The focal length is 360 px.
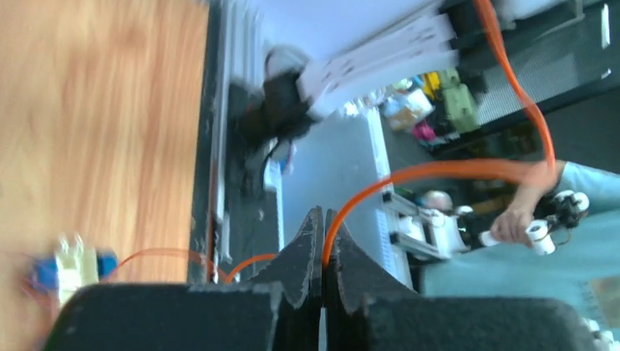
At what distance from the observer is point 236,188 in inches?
21.51

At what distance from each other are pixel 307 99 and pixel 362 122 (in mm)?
541

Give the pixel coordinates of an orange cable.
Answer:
[434, 170]

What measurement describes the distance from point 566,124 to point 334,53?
3.56m

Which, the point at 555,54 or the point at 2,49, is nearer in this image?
the point at 2,49

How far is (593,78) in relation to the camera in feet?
11.05

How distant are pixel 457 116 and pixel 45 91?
4069 mm

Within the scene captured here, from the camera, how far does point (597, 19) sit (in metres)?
3.50

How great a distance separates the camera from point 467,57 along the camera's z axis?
1.368 ft

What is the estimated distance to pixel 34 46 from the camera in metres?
0.39

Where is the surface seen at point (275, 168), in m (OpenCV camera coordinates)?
(-0.060, -0.013, 0.636)

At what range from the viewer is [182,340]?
3.2 cm

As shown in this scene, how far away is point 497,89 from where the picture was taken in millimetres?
4196

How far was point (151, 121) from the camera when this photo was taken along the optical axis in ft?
1.56

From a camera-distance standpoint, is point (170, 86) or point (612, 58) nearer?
point (170, 86)

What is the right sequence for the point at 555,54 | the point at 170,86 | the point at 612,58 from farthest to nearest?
the point at 555,54
the point at 612,58
the point at 170,86

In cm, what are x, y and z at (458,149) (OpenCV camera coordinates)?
(185.5, -33.0, 442.0)

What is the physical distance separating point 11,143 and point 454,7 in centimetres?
48.4
